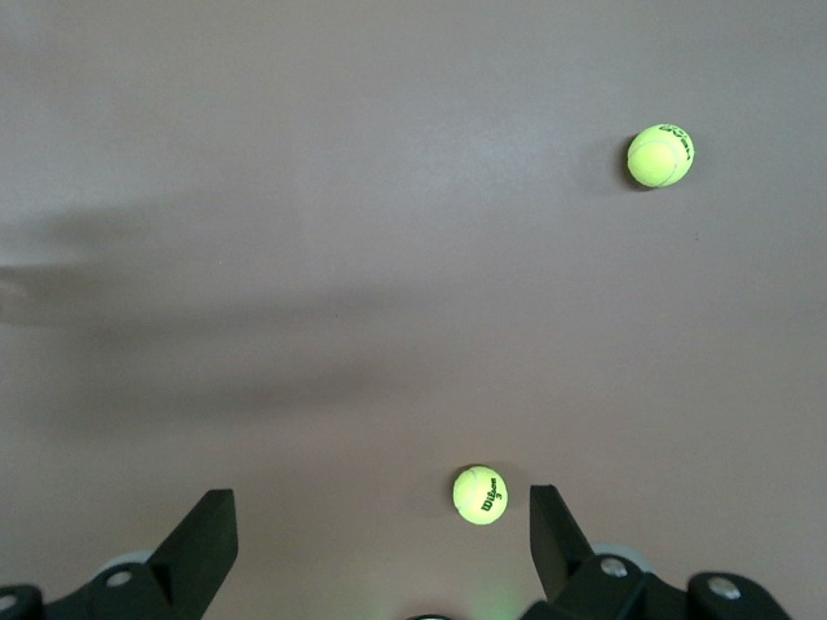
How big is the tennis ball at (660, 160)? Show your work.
Actual span: about 6.5 cm
Opposite edges: (660, 124), (660, 186)
Span in pixels = 186 - 124 = 62 px
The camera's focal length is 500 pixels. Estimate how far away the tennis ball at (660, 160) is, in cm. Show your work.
Distance from the camera = focal length * actual span / span in pixels = 500 * 6.5 / 62 = 52.4 cm
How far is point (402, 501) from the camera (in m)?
0.666
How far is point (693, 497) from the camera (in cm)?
66.7
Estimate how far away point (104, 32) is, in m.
0.554
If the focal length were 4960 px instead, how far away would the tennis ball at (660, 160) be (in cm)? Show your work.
Distance from the camera = focal length * actual span / span in pixels = 4960 * 6.5 / 62 = 520.0 cm
